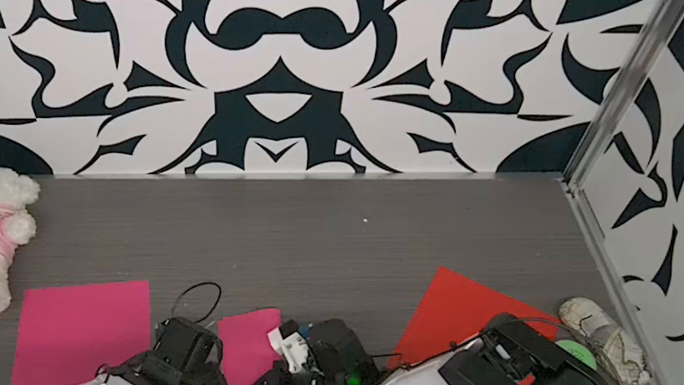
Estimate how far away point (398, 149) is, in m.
1.226
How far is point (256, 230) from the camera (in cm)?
115.4
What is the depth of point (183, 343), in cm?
73.9
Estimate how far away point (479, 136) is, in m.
1.208
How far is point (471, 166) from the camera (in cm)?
126.5
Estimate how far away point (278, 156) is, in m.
1.243
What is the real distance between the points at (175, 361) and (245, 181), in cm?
60.1
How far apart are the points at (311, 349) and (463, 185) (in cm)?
61.6
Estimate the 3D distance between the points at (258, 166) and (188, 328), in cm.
57.5
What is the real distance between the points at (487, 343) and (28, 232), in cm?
73.2
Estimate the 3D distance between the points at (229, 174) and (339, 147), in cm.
22.3
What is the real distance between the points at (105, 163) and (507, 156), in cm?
78.9
